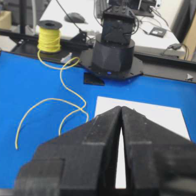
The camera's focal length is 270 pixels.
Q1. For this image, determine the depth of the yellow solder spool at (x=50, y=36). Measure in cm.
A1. 70.6 cm.

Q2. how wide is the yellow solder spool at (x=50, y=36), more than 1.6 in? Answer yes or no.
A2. Yes.

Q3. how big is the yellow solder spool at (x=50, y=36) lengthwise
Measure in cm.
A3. 9.2 cm.

